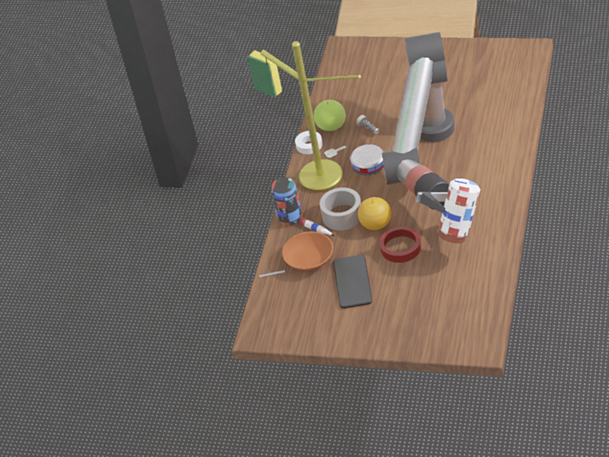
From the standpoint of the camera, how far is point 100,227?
5.20m

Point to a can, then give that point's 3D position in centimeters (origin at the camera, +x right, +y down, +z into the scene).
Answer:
(367, 160), at (15.4, -16.7, 385.6)

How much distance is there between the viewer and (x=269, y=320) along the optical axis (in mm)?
3574

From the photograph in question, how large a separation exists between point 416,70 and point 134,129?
1.97 meters

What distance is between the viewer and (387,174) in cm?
372.7

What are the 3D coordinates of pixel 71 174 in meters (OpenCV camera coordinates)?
(-0.801, -0.188, 5.415)

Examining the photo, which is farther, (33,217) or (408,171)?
(33,217)

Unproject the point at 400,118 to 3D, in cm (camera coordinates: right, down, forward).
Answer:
(23.0, -26.3, 376.0)

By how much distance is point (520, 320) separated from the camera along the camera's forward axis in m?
4.65

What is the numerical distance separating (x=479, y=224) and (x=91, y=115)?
7.535 ft

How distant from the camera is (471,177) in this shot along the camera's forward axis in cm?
380.8

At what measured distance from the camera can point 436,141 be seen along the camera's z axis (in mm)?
3912

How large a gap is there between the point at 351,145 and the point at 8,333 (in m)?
1.52

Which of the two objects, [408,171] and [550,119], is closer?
[408,171]

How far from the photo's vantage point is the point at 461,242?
3567 millimetres

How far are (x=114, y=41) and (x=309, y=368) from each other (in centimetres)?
185.4

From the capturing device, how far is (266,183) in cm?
523.3

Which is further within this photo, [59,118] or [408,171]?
[59,118]
